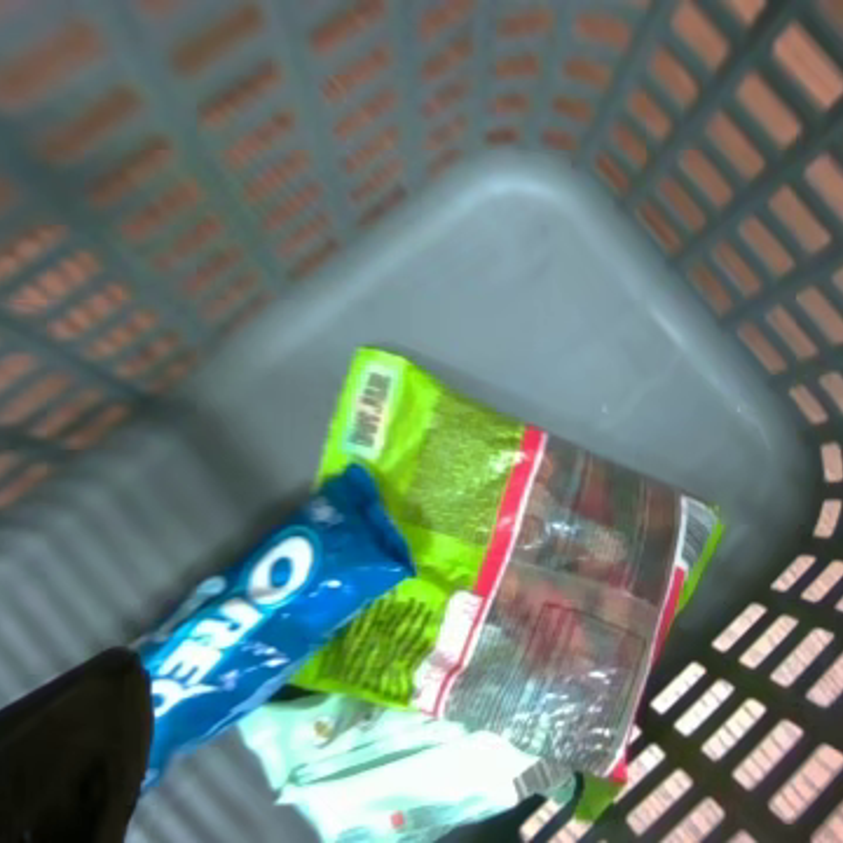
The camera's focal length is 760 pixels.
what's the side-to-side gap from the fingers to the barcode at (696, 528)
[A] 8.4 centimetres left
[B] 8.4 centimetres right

B

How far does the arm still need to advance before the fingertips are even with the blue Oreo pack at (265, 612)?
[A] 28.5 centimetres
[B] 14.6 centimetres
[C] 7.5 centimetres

B

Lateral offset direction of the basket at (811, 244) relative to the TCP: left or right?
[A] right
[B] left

A

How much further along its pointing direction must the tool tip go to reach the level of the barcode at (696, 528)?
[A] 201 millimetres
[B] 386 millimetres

A

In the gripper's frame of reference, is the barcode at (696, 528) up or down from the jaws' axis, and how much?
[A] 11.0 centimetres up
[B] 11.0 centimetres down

B

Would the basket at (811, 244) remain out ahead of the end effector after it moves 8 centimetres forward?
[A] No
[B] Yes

B

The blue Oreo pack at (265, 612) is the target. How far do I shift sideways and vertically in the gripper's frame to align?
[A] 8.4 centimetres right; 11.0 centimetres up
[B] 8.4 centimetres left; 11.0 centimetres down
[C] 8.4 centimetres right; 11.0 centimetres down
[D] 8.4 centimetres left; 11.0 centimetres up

B

